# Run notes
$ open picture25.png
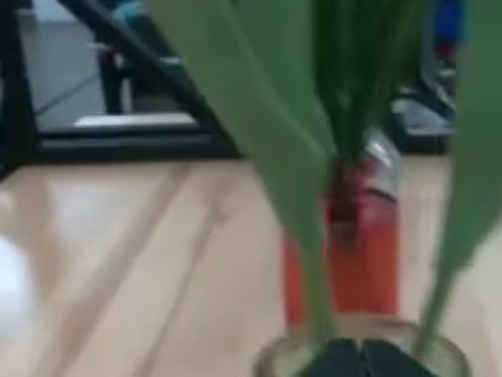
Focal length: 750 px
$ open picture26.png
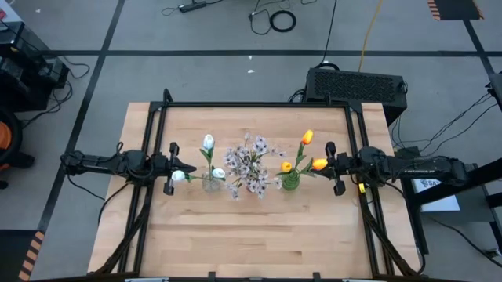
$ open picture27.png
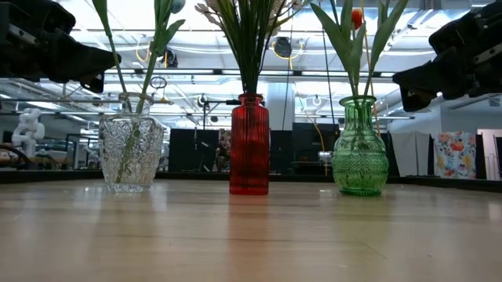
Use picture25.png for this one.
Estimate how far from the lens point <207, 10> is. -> 105 millimetres
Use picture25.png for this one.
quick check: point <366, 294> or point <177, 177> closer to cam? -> point <366, 294>
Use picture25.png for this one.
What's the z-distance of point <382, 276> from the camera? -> 315 millimetres
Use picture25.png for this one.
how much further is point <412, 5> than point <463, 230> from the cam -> 152 millimetres
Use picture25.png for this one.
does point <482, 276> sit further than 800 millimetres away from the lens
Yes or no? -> no
